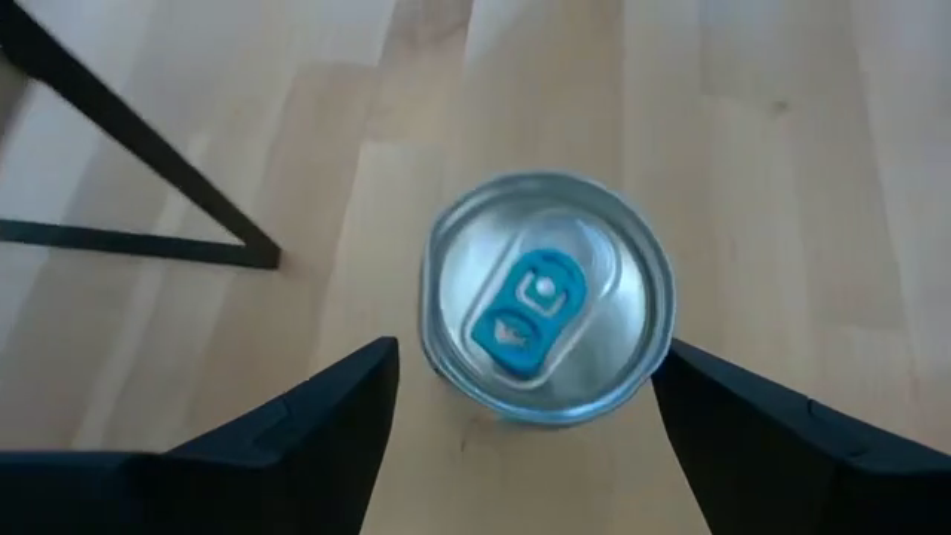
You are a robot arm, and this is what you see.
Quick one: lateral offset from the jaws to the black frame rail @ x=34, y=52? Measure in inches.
Left: 4.2 in
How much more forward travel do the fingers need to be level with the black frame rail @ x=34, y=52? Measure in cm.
Approximately 1.6 cm
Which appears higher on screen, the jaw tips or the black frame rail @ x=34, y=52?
The black frame rail @ x=34, y=52
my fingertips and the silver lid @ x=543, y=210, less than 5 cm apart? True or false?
True
